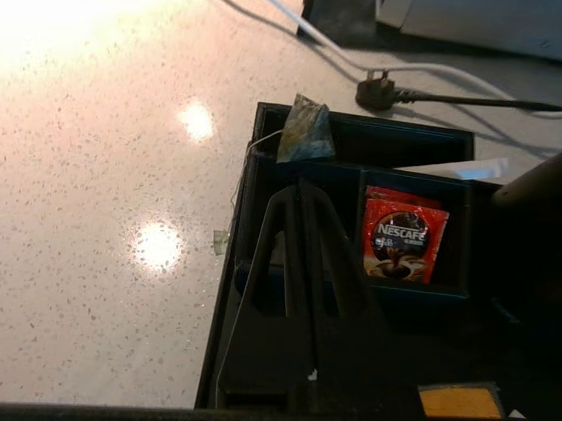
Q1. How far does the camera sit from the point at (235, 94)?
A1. 0.385 m

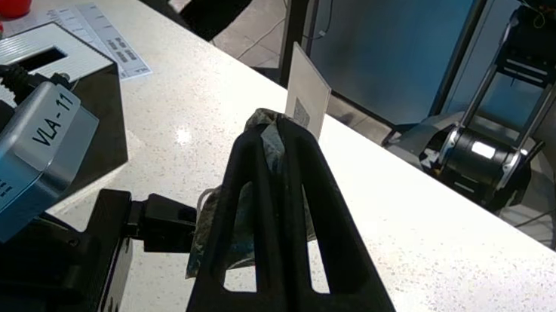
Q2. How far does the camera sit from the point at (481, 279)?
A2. 0.557 m

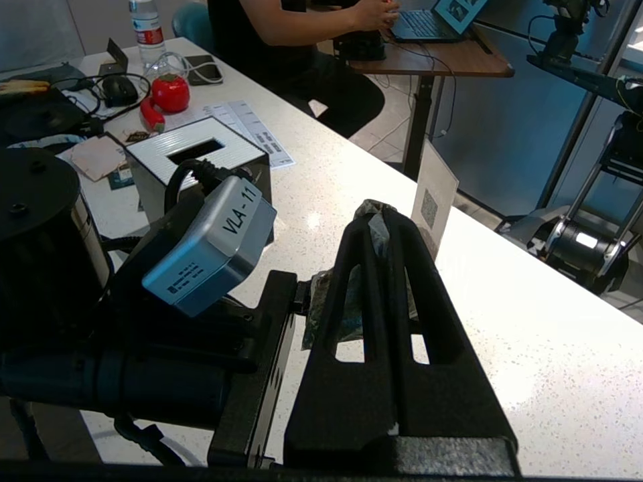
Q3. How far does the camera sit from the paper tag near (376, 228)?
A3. 0.120 m

